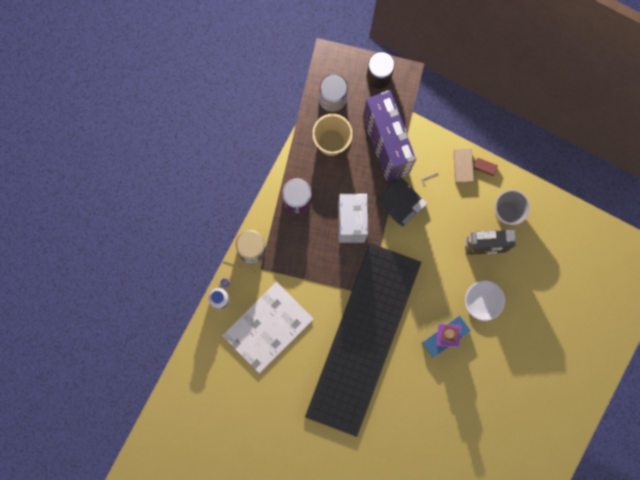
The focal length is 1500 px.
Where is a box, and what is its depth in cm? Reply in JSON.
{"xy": [401, 202], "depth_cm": 350.3}
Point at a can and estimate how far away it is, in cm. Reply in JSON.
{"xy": [333, 92], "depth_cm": 343.3}
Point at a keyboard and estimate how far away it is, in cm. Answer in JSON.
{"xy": [363, 339], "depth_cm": 348.1}
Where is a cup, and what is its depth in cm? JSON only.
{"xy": [512, 207], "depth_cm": 353.2}
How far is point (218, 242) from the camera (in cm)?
441.8
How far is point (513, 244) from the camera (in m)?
3.364
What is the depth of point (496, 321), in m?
3.506
